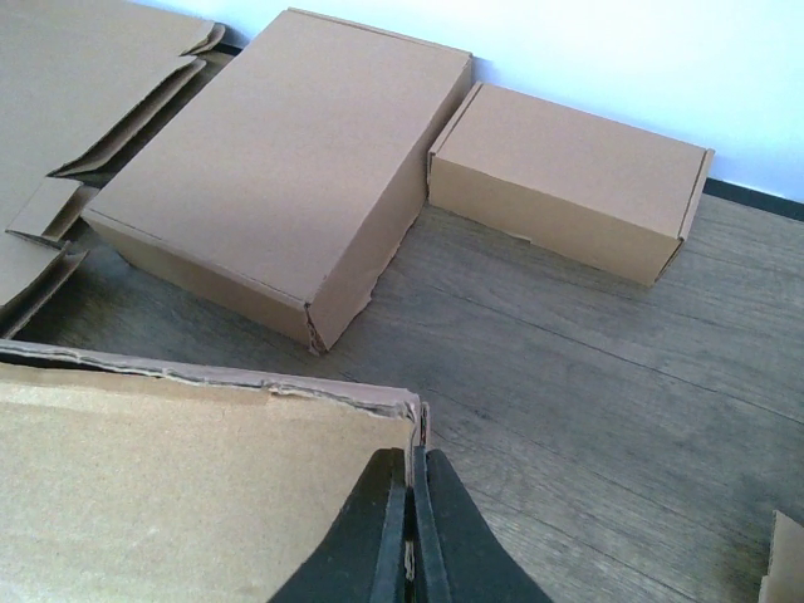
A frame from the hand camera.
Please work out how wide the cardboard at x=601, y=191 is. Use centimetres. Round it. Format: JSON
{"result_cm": 10}

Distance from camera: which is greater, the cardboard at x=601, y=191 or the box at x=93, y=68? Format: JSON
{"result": "box"}

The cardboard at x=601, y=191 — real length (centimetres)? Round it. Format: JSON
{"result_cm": 18}

